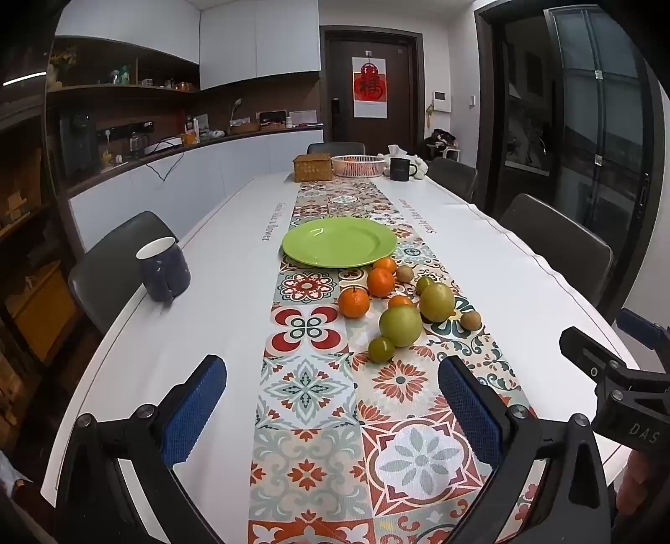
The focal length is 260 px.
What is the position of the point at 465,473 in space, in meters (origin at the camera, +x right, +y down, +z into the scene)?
(0.116, 0.164, 0.157)

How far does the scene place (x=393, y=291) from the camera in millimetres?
376

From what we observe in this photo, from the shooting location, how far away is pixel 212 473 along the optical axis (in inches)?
6.49

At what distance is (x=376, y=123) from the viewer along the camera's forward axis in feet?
7.10

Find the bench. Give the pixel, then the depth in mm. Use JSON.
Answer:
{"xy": [218, 301], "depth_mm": 372}

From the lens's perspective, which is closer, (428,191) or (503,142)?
(428,191)

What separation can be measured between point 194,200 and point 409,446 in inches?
68.54

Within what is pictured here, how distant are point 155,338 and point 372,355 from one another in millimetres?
300

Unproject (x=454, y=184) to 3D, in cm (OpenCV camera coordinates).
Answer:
(49.5, -40.5, 90.5)

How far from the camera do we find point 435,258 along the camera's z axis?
18.00 inches

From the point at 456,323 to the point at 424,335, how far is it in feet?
0.17

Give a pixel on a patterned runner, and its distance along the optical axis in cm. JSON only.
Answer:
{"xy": [310, 402], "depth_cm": 23.4}

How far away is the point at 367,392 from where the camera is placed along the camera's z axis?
0.792 feet

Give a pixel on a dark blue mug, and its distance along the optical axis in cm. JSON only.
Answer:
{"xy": [163, 270], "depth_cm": 34.5}

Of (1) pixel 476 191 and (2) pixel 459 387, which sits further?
(1) pixel 476 191

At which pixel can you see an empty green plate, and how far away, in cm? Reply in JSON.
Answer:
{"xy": [339, 242], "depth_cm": 51.0}

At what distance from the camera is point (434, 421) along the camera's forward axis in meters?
0.21

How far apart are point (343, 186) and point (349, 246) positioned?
0.51 metres

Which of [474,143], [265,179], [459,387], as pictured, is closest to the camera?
[459,387]

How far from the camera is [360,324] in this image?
0.32 metres

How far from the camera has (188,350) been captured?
11.33 inches
